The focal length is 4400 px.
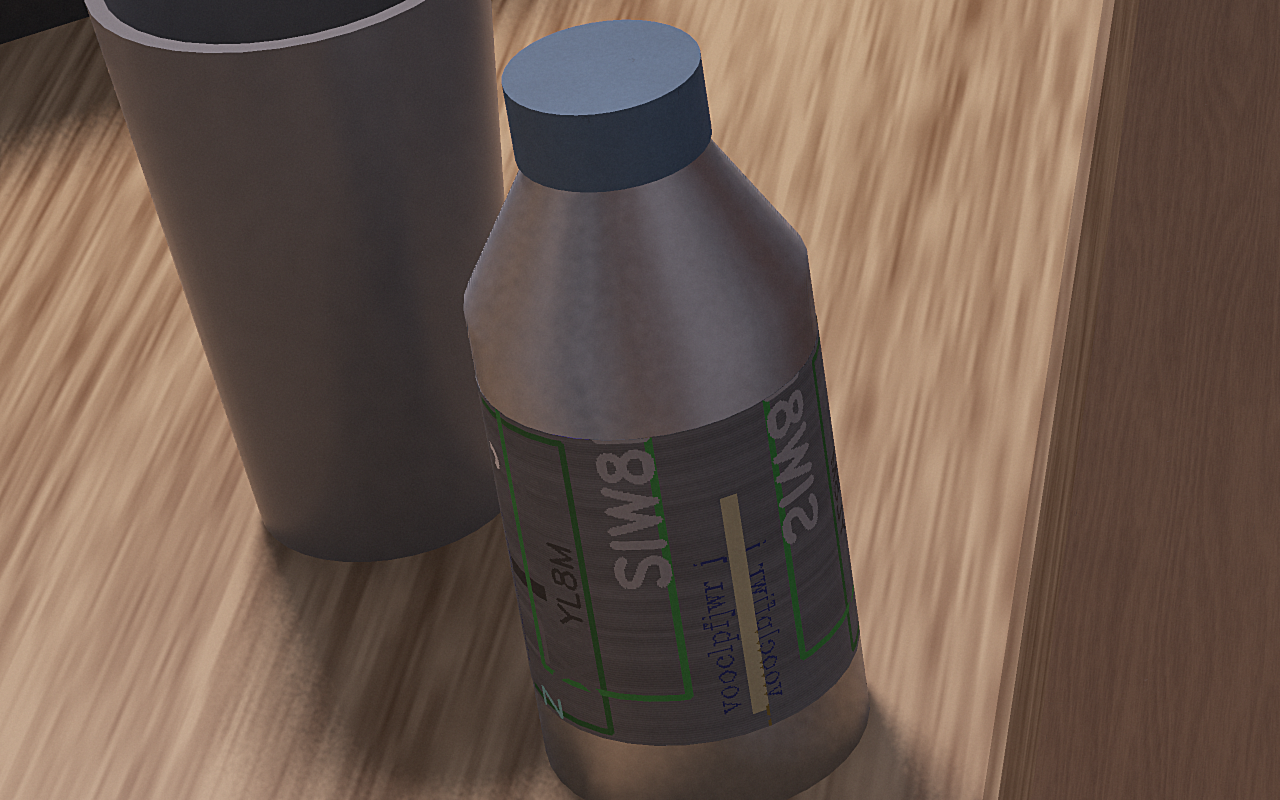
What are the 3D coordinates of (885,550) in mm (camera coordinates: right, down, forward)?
(42, 26, 752)

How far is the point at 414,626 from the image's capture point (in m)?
0.75

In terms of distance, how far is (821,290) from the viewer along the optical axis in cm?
83.0

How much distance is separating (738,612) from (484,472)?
10.6 cm

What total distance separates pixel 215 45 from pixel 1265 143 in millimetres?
2051

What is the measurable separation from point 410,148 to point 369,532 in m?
0.08

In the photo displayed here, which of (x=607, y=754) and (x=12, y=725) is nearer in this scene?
(x=607, y=754)

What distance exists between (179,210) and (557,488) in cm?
10.6

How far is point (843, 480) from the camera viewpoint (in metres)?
0.77

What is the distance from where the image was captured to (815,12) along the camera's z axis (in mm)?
929

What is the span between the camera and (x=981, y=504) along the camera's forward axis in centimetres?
76.0

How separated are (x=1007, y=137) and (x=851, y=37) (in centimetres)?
5.9

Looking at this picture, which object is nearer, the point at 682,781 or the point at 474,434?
the point at 682,781

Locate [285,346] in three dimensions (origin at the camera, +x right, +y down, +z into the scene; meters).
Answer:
(-0.060, -0.009, 0.745)

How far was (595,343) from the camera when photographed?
0.65 m

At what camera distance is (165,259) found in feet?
2.88

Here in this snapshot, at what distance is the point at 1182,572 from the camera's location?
2.33m

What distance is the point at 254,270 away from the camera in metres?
0.74

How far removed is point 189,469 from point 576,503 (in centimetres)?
15.8

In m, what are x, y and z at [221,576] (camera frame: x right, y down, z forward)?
(-0.074, 0.031, 0.775)

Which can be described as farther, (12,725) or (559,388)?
(12,725)
